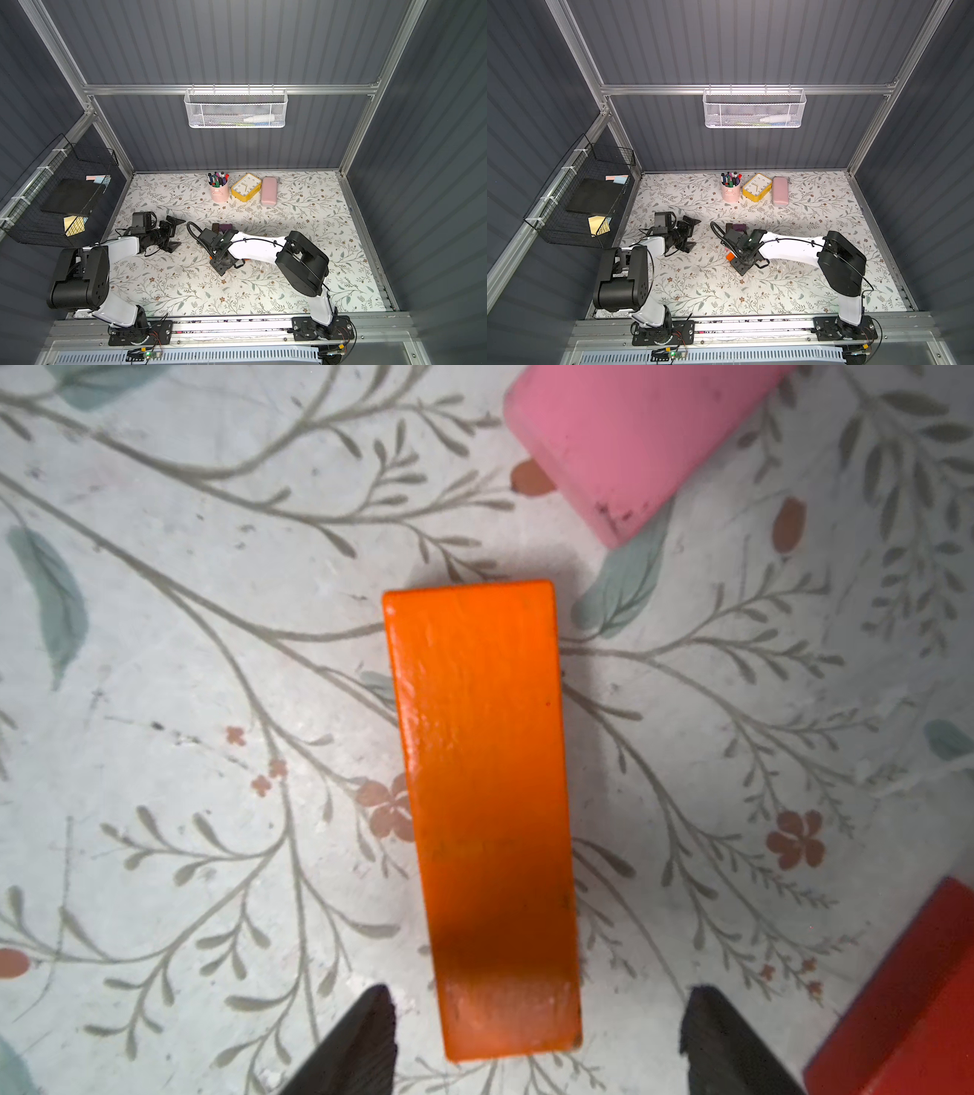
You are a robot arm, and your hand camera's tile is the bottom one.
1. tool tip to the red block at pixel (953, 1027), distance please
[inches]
Approximately 3.5 in
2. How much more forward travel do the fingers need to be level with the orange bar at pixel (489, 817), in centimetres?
Approximately 1.2 cm
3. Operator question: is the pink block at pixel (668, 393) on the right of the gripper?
Yes
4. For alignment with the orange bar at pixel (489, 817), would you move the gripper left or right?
Left
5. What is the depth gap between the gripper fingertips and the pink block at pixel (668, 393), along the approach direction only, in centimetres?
Approximately 2.8 cm
